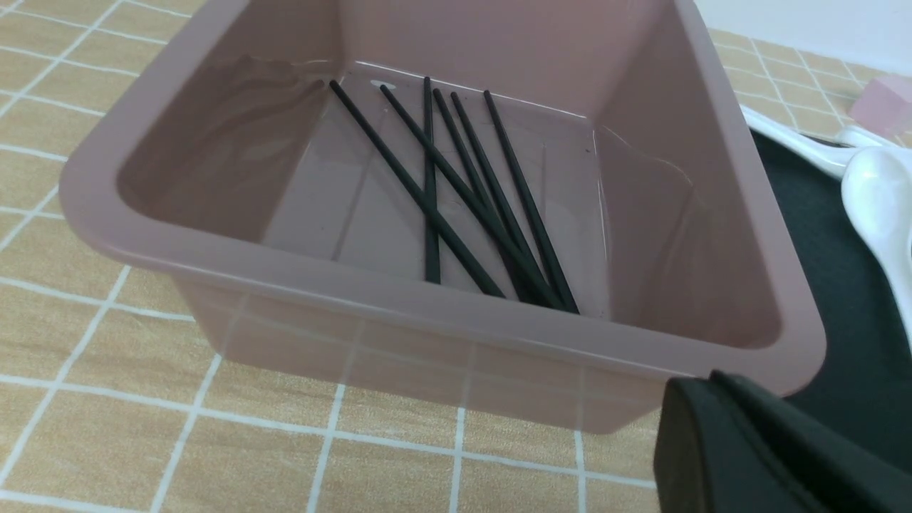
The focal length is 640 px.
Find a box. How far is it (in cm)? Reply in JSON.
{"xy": [720, 179], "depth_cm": 26.1}
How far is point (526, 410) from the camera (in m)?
0.243
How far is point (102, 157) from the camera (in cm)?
17.9
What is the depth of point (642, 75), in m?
0.371
